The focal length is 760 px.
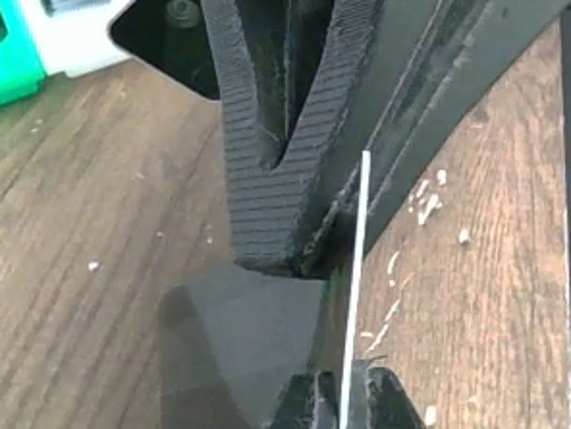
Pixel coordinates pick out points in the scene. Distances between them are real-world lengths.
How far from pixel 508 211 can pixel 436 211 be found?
0.034 m

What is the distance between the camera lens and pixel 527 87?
0.416 meters

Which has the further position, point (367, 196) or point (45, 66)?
point (45, 66)

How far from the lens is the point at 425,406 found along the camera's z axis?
300 millimetres

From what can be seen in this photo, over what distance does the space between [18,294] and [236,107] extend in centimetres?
27.9

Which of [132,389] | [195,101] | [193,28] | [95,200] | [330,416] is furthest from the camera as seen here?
[195,101]

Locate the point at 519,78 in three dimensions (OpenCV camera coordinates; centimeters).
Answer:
(13.5, -7.8, 42.3)

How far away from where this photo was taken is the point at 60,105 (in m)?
0.480

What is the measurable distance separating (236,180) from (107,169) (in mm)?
319

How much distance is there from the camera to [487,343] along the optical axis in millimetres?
314

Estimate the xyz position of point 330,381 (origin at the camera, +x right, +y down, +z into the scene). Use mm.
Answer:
(5, 19, 89)

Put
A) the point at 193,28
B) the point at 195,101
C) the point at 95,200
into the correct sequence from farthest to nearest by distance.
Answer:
the point at 195,101, the point at 95,200, the point at 193,28

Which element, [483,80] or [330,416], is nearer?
[330,416]

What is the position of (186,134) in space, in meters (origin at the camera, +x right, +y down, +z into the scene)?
(-0.057, -0.047, 0.440)

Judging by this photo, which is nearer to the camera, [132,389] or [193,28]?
[193,28]

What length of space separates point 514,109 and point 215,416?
0.227 metres

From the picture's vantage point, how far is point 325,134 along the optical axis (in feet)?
0.361

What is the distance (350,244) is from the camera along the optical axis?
11.2 centimetres

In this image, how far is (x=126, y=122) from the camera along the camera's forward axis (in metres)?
0.456

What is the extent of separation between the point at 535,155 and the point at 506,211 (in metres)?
0.042

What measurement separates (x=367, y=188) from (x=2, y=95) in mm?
410

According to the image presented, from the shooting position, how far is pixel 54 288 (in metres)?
0.376

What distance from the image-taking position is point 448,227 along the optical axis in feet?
1.177
